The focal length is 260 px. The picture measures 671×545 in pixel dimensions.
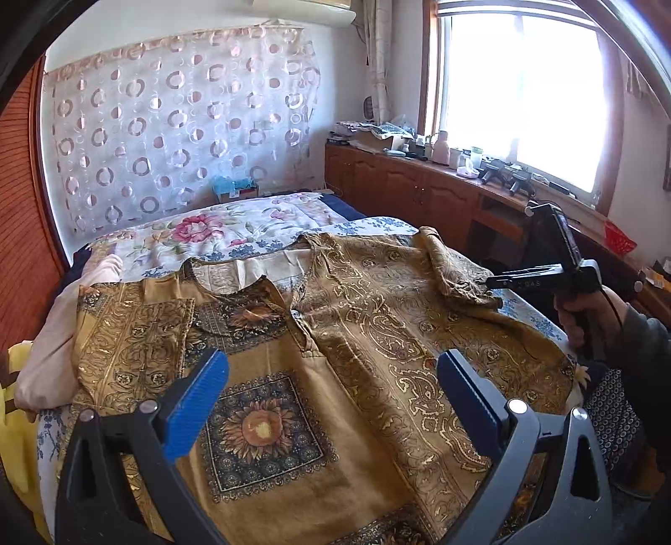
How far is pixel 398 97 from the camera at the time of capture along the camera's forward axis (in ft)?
5.616

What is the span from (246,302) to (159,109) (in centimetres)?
193.2

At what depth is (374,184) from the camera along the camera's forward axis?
1792 millimetres

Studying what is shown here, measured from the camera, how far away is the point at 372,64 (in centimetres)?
162.2

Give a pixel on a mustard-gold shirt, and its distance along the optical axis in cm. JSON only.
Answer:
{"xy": [378, 302], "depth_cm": 30.0}

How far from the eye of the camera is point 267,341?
0.252 metres

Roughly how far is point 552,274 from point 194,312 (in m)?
0.433

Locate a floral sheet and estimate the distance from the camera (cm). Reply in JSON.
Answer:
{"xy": [201, 235], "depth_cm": 101.2}

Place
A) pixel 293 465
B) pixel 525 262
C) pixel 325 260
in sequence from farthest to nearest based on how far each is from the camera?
pixel 525 262 > pixel 325 260 > pixel 293 465

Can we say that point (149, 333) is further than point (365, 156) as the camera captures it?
No

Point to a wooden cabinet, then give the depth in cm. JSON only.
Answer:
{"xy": [420, 185], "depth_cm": 144.0}

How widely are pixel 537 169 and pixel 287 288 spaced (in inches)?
67.31

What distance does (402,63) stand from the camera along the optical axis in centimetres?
151.4

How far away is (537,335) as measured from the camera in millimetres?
236

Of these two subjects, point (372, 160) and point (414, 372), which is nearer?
point (414, 372)

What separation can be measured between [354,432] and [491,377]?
0.152m

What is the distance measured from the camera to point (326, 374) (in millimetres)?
225

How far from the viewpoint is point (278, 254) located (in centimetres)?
39.7

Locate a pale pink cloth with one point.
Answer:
(63, 336)

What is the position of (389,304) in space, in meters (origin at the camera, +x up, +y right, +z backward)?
(-0.032, 0.067, -0.303)

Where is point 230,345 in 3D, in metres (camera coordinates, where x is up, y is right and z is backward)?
(-0.069, -0.105, -0.244)
